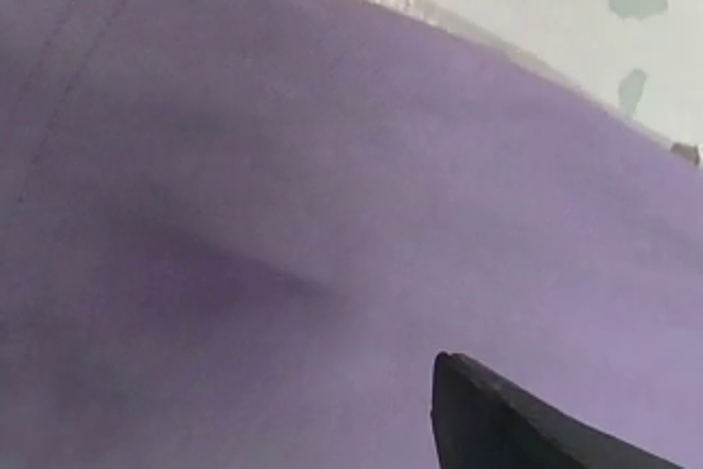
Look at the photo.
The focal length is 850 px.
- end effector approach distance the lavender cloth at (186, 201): 2.7 centimeters.
